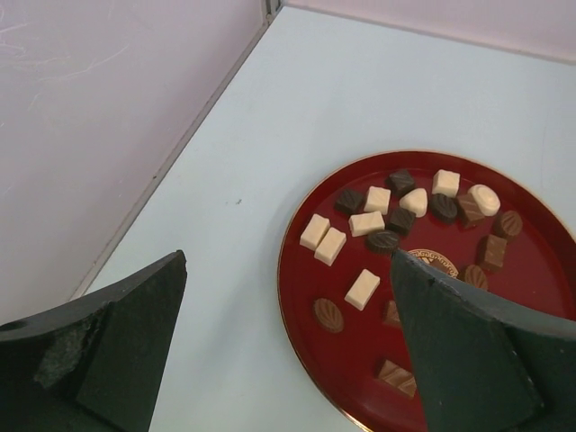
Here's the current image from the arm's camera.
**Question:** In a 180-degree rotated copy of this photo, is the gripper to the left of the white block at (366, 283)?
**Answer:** no

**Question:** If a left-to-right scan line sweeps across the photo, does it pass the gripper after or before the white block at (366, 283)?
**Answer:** before

